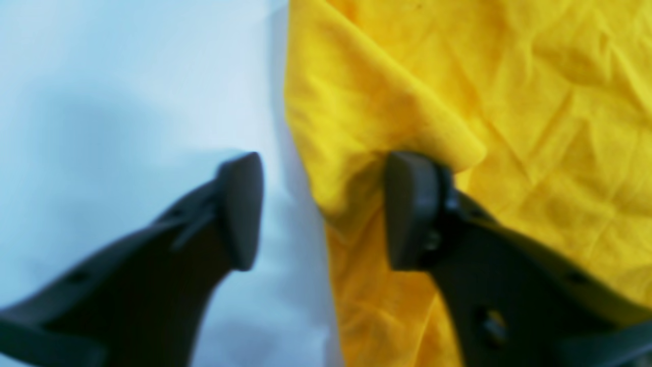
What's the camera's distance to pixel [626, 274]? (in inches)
Looks like 4.6 inches.
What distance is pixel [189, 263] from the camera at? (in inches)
Looks like 2.7 inches.
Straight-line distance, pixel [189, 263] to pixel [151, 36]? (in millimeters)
They're about 115 millimeters apart.
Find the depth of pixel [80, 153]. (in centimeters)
It's roughly 13.5 centimeters from the lens.
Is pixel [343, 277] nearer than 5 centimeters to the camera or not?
no
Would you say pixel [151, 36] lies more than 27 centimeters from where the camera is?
no
